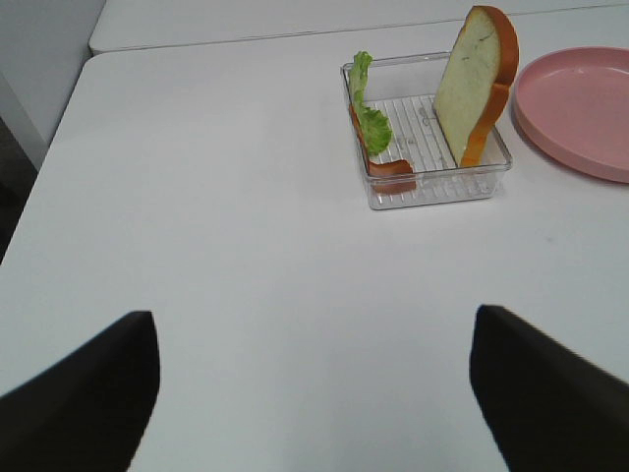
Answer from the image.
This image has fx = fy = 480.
### In this picture, how far from the camera is pixel x=293, y=240 in metres? Return JSON.
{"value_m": 0.452}

### If I'm looking through this camera, how far away is pixel x=593, y=381 in metres? Return JSON.
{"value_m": 0.083}

### How far into the scene is pixel x=575, y=155, counting from the camera in metres? Return JSON.
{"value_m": 0.472}

### What's the camera-distance offset of pixel x=97, y=50 beyond pixel x=327, y=146 in metres? Return JSON.
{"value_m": 0.152}

### How far apart are pixel x=97, y=50 and pixel x=218, y=409 in real space, point to point in metres? Return JSON.
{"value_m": 0.551}

### Distance from camera: which is greater, pixel x=410, y=191 or pixel x=218, y=409? Return JSON.
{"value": "pixel x=410, y=191"}

### Work out how far pixel x=327, y=146 is from pixel x=575, y=155. In metres, please. Return JSON.
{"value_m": 0.246}

